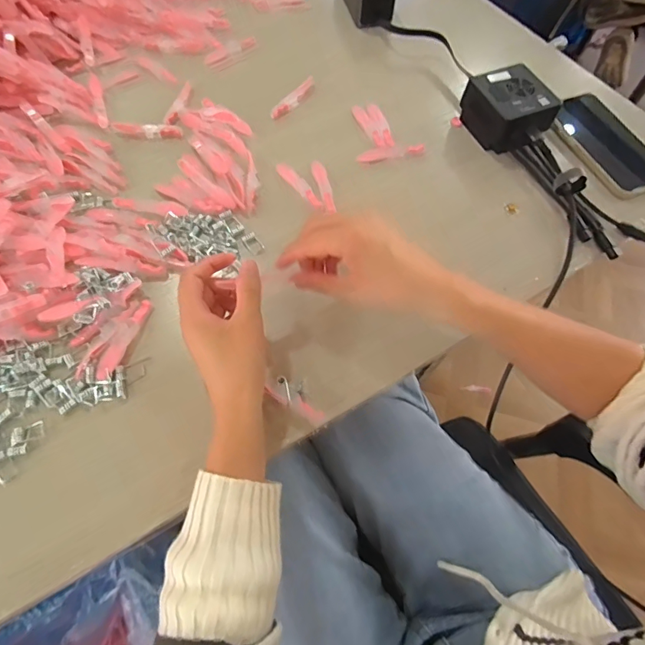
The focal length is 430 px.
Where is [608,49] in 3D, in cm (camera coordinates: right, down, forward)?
(97.7, -93.4, 143.9)

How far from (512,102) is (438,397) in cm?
81.9

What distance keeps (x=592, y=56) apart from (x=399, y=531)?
2.081 metres

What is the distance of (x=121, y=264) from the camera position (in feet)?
1.282

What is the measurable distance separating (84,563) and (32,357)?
0.168 metres

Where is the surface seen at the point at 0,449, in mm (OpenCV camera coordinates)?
(-246, 97, 330)

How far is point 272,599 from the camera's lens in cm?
29.1

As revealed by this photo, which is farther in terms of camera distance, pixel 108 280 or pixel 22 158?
pixel 22 158

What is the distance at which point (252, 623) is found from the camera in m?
0.272

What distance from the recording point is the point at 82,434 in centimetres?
34.4

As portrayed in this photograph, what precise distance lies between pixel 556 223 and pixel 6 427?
1.747 feet

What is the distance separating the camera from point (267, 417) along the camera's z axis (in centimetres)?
35.0

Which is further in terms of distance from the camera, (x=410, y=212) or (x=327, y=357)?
(x=410, y=212)

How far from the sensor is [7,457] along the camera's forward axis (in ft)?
1.080

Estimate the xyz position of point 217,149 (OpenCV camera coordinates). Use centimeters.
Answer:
(-11.5, -19.2, 46.3)

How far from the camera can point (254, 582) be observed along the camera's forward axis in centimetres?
27.8

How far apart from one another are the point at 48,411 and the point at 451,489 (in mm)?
361

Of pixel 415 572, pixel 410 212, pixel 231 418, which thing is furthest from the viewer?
pixel 410 212

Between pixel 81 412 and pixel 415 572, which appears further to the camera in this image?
pixel 415 572

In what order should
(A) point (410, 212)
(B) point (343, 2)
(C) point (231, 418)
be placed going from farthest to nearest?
(B) point (343, 2), (A) point (410, 212), (C) point (231, 418)

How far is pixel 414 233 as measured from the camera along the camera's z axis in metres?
0.520

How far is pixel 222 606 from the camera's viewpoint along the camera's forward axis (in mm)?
264

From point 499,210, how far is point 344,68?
0.931ft
